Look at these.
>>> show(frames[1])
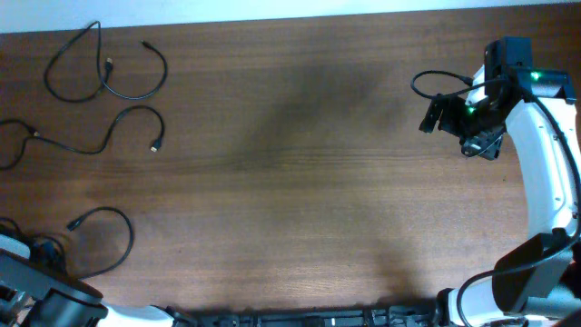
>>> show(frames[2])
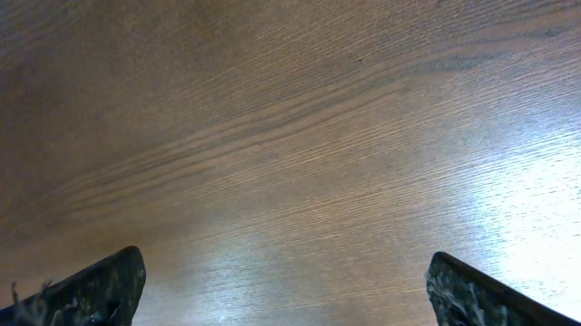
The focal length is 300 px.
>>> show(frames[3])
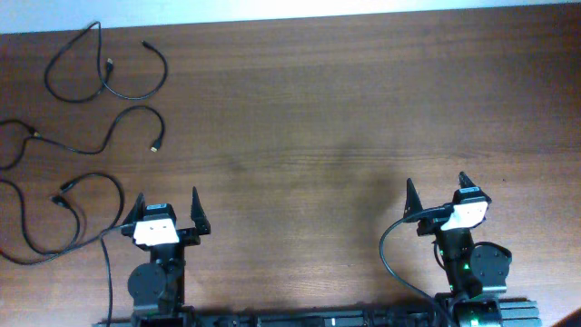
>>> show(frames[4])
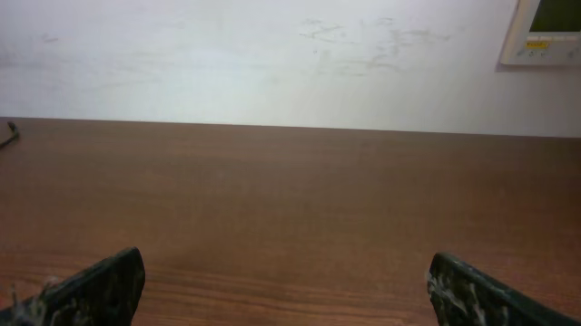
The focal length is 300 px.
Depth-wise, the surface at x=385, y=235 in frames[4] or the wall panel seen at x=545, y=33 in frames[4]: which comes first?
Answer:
The surface at x=385, y=235 in frames[4]
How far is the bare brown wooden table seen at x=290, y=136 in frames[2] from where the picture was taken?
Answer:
25.4cm
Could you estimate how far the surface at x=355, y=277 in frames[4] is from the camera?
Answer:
29.8cm
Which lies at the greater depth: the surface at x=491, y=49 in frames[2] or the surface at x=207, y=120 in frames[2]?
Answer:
The surface at x=207, y=120 in frames[2]
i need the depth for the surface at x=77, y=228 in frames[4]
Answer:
35.9cm
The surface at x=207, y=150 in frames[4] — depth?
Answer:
54.1cm
